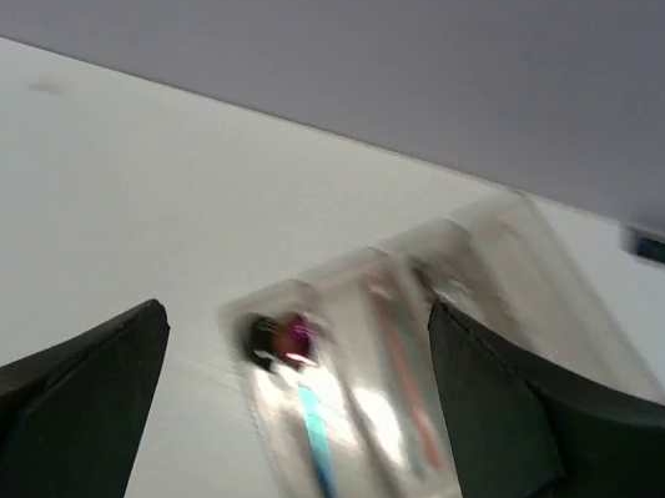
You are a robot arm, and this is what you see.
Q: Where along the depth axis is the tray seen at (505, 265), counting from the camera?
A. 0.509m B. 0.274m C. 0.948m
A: A. 0.509m
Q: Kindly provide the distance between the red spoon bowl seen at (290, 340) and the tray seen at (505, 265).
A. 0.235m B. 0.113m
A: A. 0.235m
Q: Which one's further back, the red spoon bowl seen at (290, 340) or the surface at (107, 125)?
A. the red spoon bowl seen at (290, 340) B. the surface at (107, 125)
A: B. the surface at (107, 125)
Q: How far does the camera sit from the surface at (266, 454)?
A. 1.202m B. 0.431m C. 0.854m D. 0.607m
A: B. 0.431m
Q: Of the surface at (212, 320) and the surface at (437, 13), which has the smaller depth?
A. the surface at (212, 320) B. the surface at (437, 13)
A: B. the surface at (437, 13)
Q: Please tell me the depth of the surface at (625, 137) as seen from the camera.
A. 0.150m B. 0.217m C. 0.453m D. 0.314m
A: C. 0.453m
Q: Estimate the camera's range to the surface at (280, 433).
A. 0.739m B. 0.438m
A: B. 0.438m
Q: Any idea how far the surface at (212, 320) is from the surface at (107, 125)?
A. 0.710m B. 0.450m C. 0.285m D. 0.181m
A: C. 0.285m
